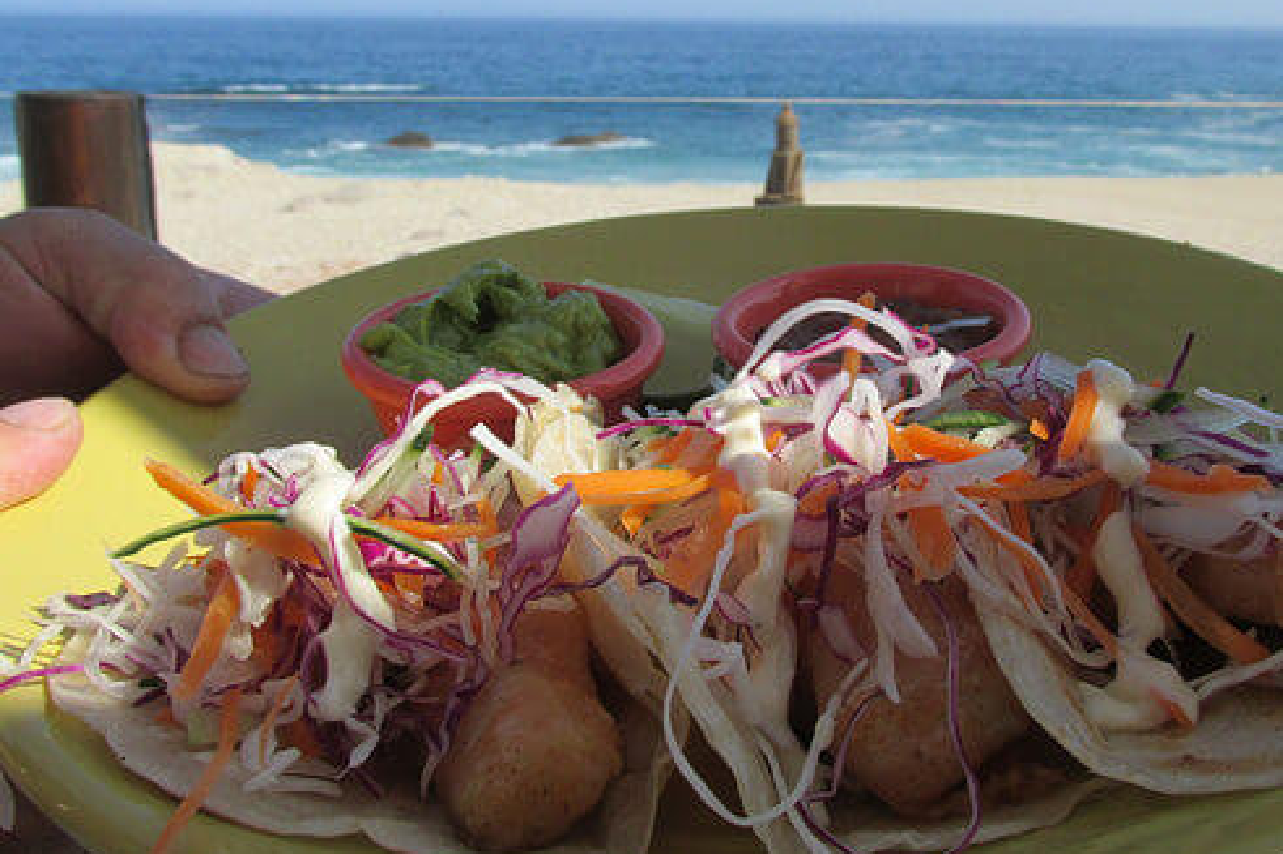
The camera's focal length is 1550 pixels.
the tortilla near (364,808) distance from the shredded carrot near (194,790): 1 inch
